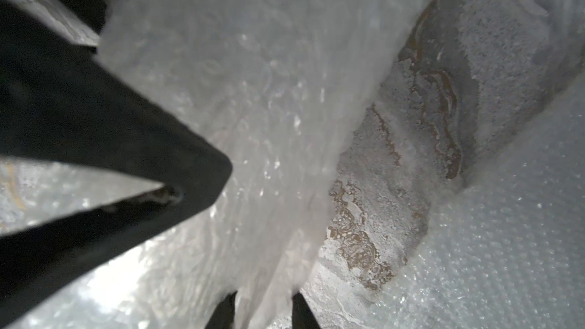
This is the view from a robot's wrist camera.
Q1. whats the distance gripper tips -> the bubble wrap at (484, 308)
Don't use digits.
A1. Two hundred forty-six millimetres.

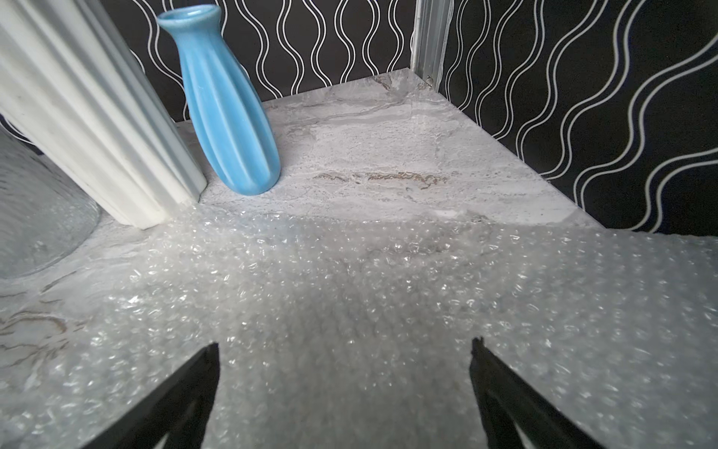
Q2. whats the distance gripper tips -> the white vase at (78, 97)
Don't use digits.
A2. Two hundred eleven millimetres.

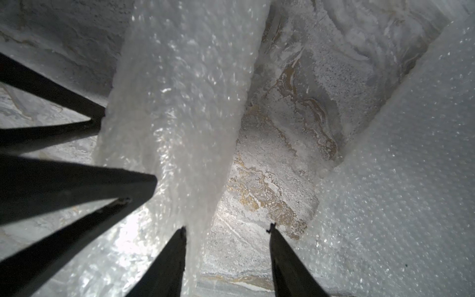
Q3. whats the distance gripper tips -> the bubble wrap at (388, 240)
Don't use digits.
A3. Two hundred sixty-one millimetres.

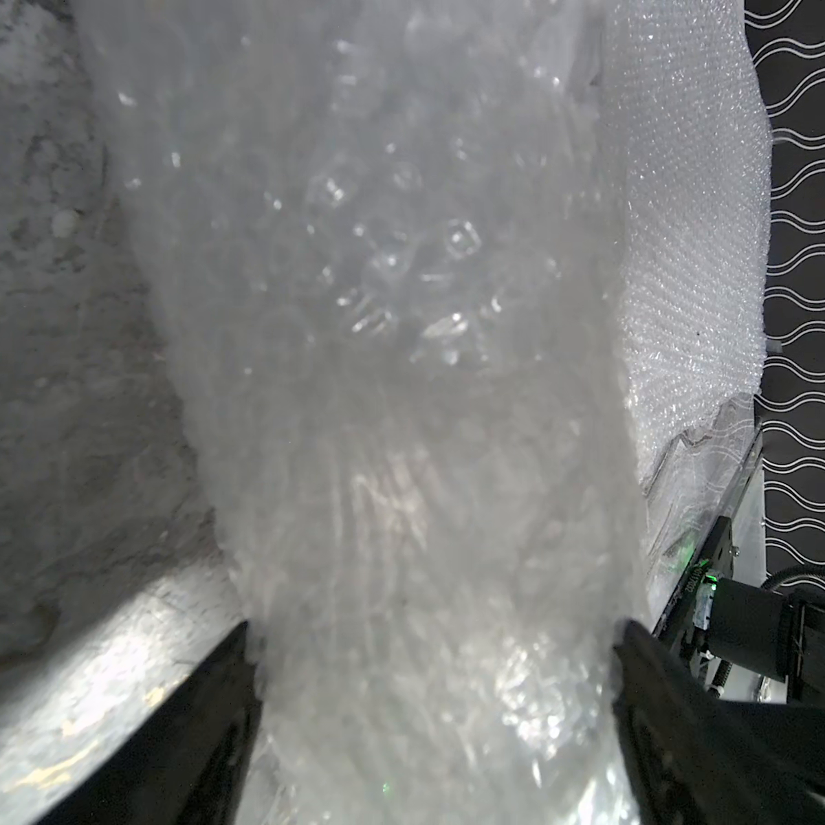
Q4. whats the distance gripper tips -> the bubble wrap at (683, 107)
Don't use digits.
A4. Three hundred forty millimetres.

